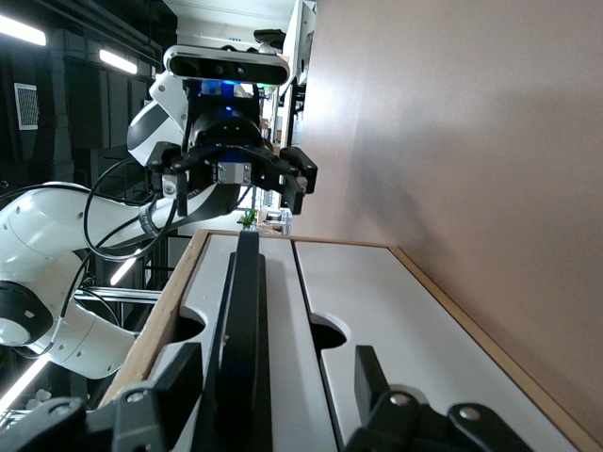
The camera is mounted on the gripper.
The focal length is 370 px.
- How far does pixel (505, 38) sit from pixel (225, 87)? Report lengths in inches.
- 8.4 in
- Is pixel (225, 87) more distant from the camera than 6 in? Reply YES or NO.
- YES
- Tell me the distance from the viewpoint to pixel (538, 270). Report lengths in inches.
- 7.5 in
